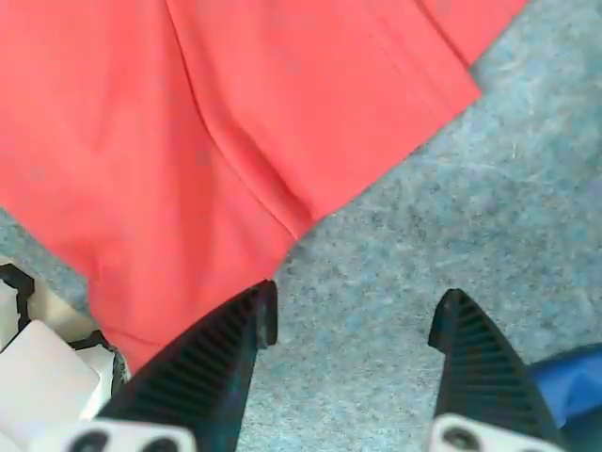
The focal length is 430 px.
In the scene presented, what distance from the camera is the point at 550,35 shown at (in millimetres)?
157

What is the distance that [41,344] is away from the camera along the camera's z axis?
0.198m

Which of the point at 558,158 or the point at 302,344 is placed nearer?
the point at 558,158

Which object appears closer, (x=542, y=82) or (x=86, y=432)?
(x=86, y=432)

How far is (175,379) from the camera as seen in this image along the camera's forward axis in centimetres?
9.0

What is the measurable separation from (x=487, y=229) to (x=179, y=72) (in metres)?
0.146

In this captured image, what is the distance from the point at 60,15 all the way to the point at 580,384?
27.7 centimetres

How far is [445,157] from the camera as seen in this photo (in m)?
0.177

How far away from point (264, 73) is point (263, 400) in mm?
171

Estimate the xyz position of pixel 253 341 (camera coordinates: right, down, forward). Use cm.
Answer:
(-1.2, 3.3, 11.8)

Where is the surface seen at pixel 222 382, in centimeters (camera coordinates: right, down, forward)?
(-1.6, 3.5, 9.3)

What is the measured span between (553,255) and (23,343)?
24.5 cm

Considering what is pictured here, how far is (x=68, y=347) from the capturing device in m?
0.204

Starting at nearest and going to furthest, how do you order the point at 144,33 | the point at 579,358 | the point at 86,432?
1. the point at 86,432
2. the point at 144,33
3. the point at 579,358

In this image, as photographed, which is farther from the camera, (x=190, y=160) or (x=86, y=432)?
(x=190, y=160)

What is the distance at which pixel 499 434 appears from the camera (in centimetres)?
7.0

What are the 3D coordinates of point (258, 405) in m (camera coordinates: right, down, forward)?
(-0.021, 0.101, 0.237)

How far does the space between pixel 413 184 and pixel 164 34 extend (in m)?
0.114

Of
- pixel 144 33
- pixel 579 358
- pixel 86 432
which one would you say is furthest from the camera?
pixel 579 358

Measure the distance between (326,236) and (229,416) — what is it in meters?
0.110

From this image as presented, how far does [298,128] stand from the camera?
0.172 m

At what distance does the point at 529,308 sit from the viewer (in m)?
0.210

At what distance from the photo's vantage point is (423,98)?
0.167 meters
